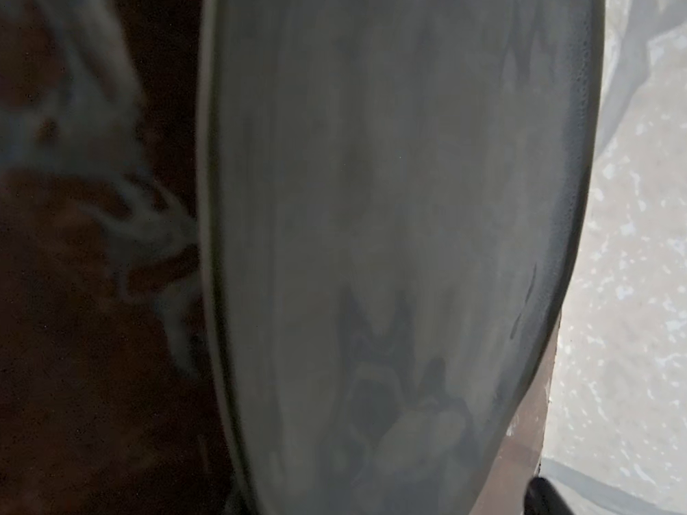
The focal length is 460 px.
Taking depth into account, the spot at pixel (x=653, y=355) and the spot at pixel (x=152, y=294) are 13 inches apart.
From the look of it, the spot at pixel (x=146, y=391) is 3 inches from the camera.
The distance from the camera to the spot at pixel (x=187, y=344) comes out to 3 inches.
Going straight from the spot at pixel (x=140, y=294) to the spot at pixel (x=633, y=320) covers 12 inches.
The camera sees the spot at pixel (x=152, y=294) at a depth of 3 inches.
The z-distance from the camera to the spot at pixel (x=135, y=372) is 3 inches.
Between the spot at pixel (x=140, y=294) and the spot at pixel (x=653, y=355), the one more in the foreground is the spot at pixel (x=140, y=294).
